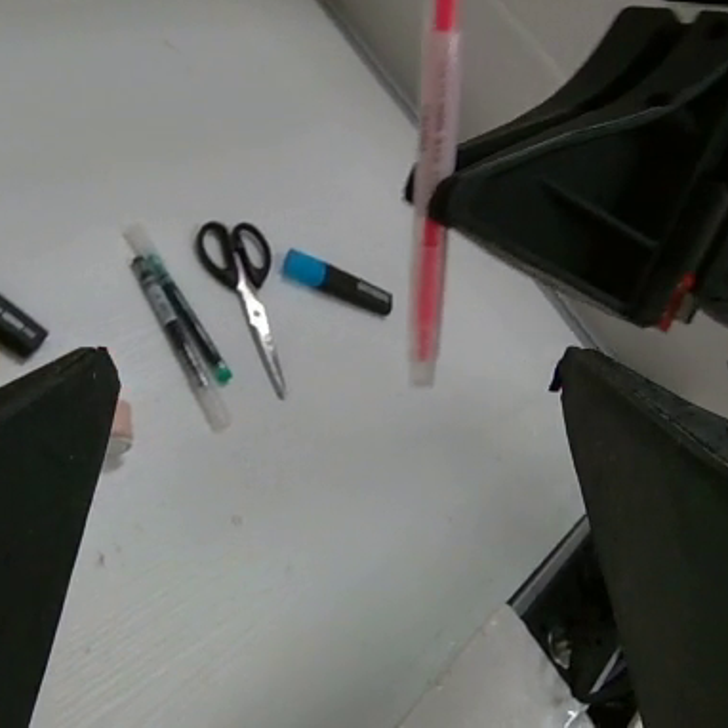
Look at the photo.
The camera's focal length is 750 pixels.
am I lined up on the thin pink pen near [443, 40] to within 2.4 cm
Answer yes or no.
no

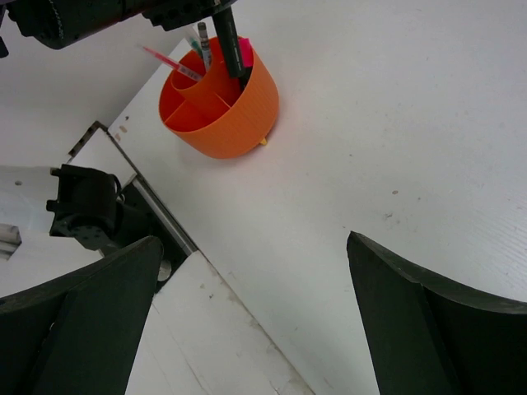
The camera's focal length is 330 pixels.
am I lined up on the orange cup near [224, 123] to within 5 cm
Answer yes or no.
no

